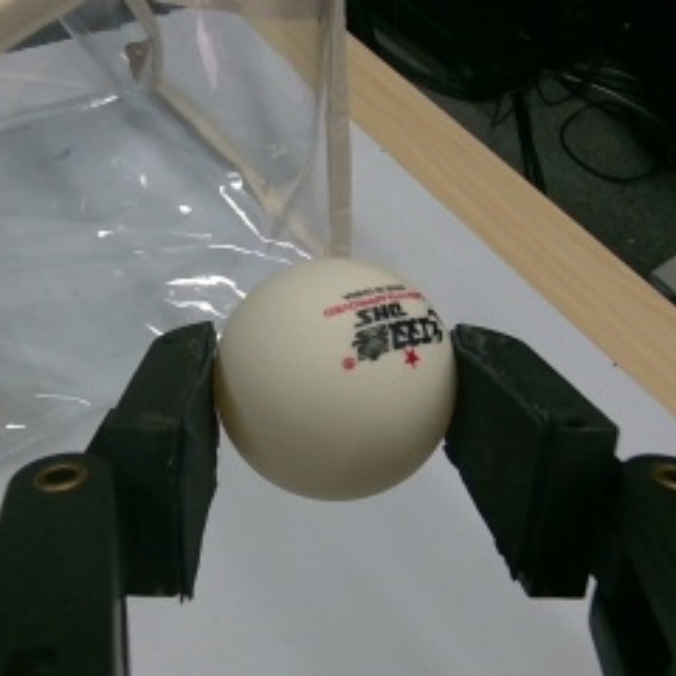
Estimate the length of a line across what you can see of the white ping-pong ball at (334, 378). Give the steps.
Physical size ≈ 3.4 cm
Endpoints: (215, 378), (454, 378)
Size in pixels = 454 - 215 = 239 px
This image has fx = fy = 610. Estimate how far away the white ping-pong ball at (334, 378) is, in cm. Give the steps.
Distance = focal length × physical size / size in pixels = 610 × 3.4 / 239 = 8.7 cm
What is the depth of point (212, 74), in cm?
42.3
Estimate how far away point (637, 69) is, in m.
1.608
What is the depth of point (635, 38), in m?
1.594
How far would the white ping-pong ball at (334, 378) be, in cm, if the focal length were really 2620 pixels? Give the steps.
Distance = focal length × physical size / size in pixels = 2620 × 3.4 / 239 = 37.3 cm
